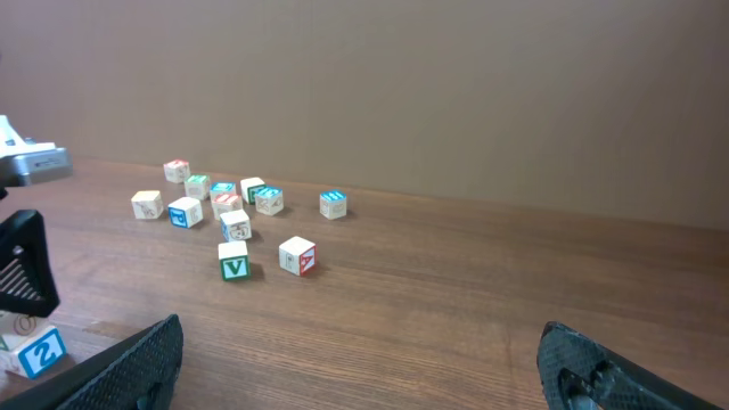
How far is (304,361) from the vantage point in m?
0.306

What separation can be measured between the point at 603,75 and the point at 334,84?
0.372 meters

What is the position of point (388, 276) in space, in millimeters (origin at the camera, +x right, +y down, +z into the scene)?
(31, 81, 415)

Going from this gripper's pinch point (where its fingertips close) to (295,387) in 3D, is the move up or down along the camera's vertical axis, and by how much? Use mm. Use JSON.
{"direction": "down", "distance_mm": 107}

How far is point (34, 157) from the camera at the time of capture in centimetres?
25.9

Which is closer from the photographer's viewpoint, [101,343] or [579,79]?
[101,343]

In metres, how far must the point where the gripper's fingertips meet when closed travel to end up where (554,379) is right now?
0.047

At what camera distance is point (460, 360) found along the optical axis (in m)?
0.313

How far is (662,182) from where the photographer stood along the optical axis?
1.740ft

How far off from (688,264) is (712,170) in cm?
15.6

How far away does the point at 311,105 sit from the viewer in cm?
58.7

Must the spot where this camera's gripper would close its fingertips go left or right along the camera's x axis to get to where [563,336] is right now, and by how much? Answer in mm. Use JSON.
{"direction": "right", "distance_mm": 47}

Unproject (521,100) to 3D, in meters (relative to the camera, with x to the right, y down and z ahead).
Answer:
(0.227, -0.146, 0.522)

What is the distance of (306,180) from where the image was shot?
2.123 feet

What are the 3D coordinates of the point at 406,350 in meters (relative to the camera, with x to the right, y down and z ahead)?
(0.039, 0.127, 0.321)

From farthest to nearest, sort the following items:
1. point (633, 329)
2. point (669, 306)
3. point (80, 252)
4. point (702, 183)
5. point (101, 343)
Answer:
point (702, 183), point (80, 252), point (669, 306), point (633, 329), point (101, 343)

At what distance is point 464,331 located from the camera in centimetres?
34.3

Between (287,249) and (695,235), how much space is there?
1.875 ft

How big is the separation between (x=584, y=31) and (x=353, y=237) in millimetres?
400

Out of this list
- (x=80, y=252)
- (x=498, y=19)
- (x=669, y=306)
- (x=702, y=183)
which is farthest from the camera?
(x=702, y=183)

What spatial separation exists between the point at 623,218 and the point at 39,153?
2.322 ft

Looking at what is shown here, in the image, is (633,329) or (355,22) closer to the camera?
(633,329)

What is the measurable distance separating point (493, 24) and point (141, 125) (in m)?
0.610

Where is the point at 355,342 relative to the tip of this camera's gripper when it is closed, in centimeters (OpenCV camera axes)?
(-0.4, 8.8, 23.3)

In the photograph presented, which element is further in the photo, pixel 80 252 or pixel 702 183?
pixel 702 183

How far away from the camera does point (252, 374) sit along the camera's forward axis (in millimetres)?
293

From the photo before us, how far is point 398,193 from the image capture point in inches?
24.38
